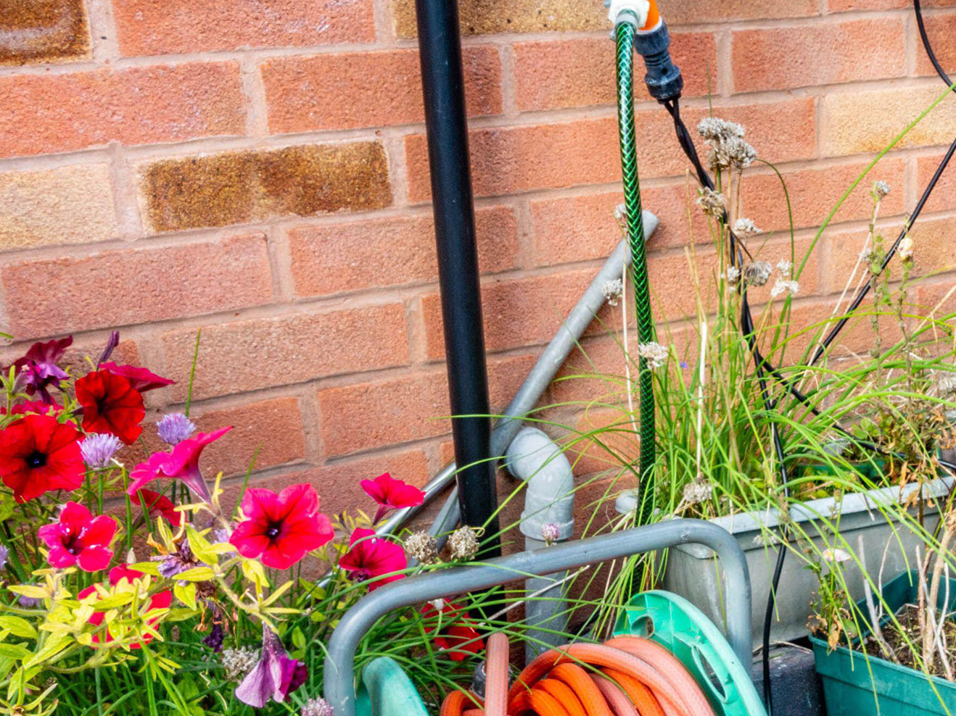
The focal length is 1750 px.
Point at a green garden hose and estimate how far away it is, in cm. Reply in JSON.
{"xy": [634, 251], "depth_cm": 139.6}
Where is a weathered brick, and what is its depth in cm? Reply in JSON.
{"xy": [101, 108], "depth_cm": 138.8}
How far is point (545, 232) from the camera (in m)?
1.582
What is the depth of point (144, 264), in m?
1.434
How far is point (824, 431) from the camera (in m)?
1.547
